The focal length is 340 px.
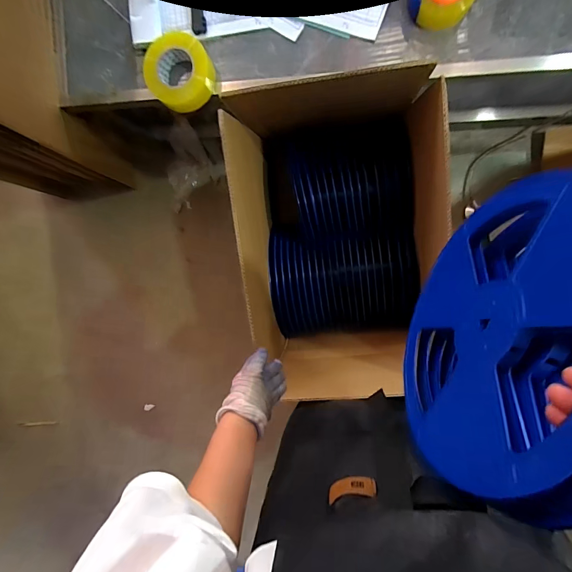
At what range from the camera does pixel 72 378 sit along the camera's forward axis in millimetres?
1355

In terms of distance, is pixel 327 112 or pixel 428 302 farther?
pixel 327 112

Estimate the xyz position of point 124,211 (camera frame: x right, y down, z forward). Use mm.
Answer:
(-633, -290, 1345)

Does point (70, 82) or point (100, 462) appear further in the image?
point (100, 462)

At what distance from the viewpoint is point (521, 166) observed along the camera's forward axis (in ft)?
3.508

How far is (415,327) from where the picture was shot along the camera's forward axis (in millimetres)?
508

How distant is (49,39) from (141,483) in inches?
35.97

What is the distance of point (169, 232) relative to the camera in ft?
4.688

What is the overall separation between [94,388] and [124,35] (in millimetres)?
1171

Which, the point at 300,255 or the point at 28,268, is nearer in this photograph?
the point at 300,255

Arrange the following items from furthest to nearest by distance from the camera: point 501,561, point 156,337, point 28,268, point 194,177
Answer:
1. point 28,268
2. point 156,337
3. point 194,177
4. point 501,561

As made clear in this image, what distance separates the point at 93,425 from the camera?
1304mm

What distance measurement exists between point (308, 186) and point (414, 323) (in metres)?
0.414

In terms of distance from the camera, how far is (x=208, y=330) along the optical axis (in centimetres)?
137.0

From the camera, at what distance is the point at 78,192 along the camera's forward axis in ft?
4.098

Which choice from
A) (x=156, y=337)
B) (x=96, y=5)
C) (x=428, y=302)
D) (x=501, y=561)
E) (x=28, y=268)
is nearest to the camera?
(x=501, y=561)

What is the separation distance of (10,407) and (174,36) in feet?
5.221

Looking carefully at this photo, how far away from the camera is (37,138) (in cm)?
73.0

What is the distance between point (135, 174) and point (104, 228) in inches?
10.04

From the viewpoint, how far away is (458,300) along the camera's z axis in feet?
1.421

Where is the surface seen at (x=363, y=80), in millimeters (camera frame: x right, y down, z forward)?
(175, -463, 774)

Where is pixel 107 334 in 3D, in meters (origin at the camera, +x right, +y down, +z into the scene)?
(-0.717, 0.194, 1.386)

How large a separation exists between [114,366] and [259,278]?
3.054 feet
